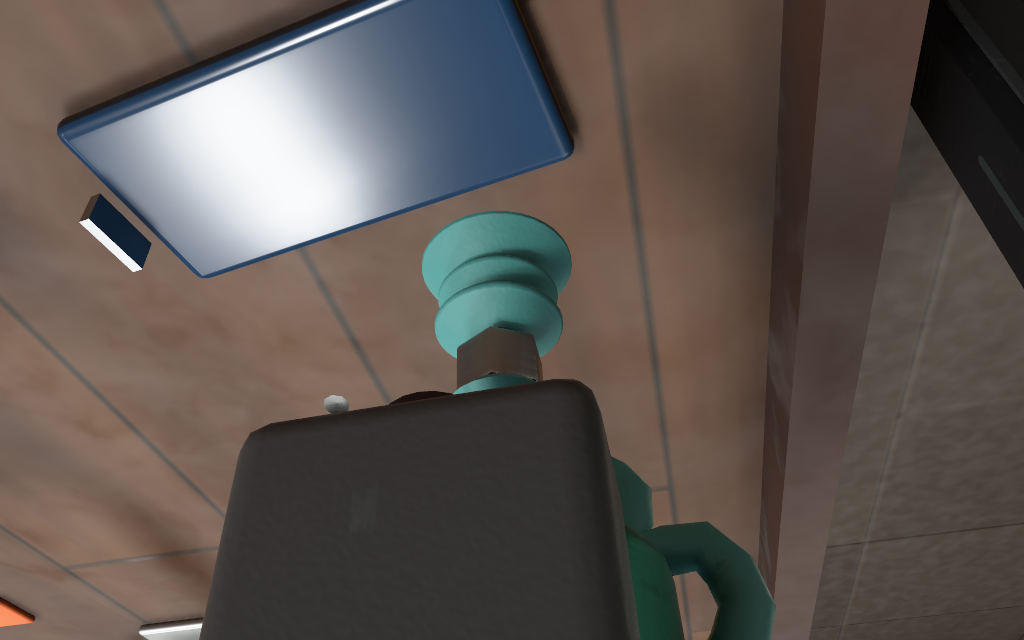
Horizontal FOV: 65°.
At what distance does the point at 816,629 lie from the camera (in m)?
2.766

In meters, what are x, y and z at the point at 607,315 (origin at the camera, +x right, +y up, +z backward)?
(0.032, 0.002, -0.272)

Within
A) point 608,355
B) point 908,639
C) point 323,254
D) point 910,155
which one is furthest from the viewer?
point 908,639

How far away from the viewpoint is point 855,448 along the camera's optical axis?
187.9cm

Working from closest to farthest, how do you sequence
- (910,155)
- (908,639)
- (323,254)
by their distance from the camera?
(323,254) < (910,155) < (908,639)

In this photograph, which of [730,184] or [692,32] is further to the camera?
[730,184]

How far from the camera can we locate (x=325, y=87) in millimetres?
193

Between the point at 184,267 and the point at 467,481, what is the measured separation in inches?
8.32

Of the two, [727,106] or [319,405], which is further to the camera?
[319,405]

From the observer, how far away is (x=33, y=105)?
0.203 m

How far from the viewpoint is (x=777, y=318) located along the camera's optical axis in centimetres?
26.1

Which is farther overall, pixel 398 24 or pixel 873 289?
pixel 873 289

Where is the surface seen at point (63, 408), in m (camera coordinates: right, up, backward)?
(-0.167, -0.033, -0.301)

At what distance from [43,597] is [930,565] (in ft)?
8.309

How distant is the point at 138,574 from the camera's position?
41.0 centimetres

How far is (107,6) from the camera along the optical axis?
185 mm

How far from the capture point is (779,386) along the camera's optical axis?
278mm

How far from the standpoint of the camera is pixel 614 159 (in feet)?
0.730

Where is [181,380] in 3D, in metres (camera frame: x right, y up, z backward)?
(-0.119, -0.022, -0.290)

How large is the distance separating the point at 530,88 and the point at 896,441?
6.279 feet

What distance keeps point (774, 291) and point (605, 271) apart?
5.5cm

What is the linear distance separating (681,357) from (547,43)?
0.135 m

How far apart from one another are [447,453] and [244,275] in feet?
0.670
